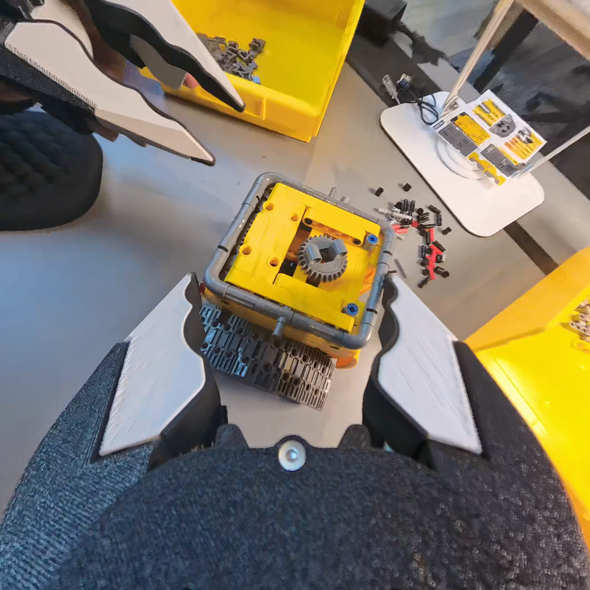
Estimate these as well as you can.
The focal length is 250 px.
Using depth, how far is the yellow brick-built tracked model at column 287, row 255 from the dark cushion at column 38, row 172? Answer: About 0.257 meters apart.
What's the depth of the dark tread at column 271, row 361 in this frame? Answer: Around 0.168 meters.
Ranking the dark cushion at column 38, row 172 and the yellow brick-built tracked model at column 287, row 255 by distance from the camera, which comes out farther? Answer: Farther: the dark cushion
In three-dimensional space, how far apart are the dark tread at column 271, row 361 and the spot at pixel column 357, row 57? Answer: Straight line: 0.479 meters.
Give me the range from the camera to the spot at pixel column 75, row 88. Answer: That's 0.130 meters.
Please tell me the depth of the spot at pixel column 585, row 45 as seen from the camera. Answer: Estimated at 0.200 meters.
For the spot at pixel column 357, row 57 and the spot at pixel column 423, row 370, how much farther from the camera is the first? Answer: The spot at pixel column 357, row 57 sits 0.308 meters further back.
